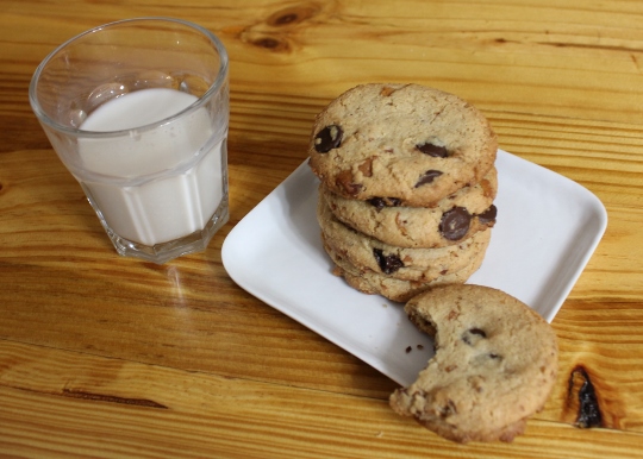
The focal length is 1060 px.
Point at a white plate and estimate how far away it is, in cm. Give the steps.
Pixel: (382, 326)
Edge pixels: (239, 283), (600, 237)
Span in the image = sqrt((600 - 239)^2 + (283 - 237)^2) = 364 px
Real span ≈ 15.6 cm
Distance from the camera = focal length * real span / span in the image = 1060 * 15.6 / 364 = 45.4 cm
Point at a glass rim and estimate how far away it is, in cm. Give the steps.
Pixel: (136, 129)
Edge pixels: (31, 102), (226, 57)
Span in the image = sqrt((226 - 31)^2 + (102 - 57)^2) = 200 px
Real span ≈ 8.3 cm
Distance from the camera = focal length * real span / span in the image = 1060 * 8.3 / 200 = 44.0 cm
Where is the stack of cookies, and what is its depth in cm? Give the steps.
Pixel: (404, 188)
Edge pixels: (392, 86), (418, 293)
Span in the image = sqrt((418 - 392)^2 + (293 - 86)^2) = 209 px
Real span ≈ 8.3 cm
Distance from the camera = focal length * real span / span in the image = 1060 * 8.3 / 209 = 42.1 cm
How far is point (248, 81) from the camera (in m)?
0.562
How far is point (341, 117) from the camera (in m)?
0.437
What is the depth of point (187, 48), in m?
0.474
